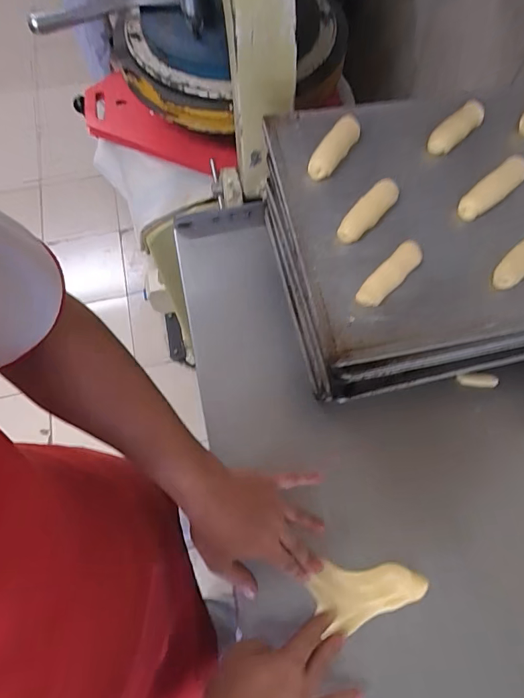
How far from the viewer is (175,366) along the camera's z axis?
1.461 meters

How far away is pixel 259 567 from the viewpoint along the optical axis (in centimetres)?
50.0

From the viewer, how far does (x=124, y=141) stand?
31.81 inches

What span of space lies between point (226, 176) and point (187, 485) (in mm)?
493

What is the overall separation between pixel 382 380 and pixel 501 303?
5.88 inches

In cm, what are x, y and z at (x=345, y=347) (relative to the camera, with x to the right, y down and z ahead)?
(8.3, -0.1, 41.3)

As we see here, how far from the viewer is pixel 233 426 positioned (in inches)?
34.12

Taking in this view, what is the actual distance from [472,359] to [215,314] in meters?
0.441

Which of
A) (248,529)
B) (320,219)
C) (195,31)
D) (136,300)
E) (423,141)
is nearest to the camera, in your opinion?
(248,529)

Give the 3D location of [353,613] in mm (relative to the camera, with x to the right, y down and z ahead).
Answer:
(103, 299, 469)

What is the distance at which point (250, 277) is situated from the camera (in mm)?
700

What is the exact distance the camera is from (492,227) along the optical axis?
18.87 inches

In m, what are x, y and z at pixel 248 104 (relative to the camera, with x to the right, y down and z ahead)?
(-0.019, -0.338, 0.575)

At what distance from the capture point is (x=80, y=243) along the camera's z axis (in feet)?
5.468

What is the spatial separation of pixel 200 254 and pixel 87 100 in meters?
0.492

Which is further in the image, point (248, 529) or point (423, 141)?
point (423, 141)

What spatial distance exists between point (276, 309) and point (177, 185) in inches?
12.44

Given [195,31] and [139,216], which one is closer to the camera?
[195,31]

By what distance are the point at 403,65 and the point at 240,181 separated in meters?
0.654

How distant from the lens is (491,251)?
0.469 m

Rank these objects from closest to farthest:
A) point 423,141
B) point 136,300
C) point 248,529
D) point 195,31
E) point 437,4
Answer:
1. point 248,529
2. point 423,141
3. point 195,31
4. point 437,4
5. point 136,300

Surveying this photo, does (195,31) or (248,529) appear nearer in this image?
(248,529)

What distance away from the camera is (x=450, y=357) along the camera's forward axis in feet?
1.423
